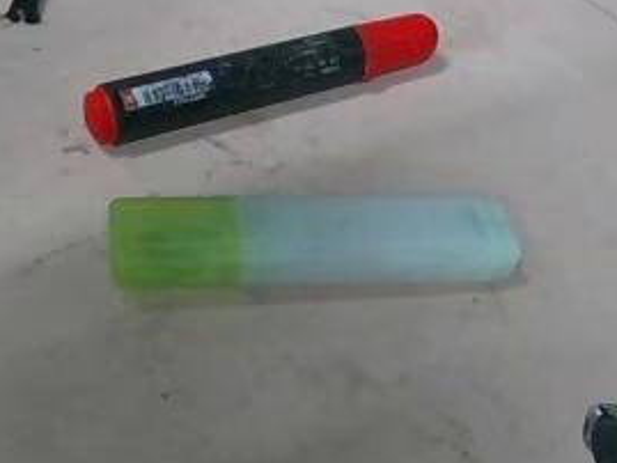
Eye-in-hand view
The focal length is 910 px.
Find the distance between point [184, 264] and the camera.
Roughly 22.5 cm.
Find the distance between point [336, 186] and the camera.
Roughly 25.7 cm.
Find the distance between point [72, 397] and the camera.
Roughly 19.8 cm.
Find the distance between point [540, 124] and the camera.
Roughly 28.7 cm.
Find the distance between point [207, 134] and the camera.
Roughly 26.4 cm.
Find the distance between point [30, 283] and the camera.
Roughly 21.8 cm.
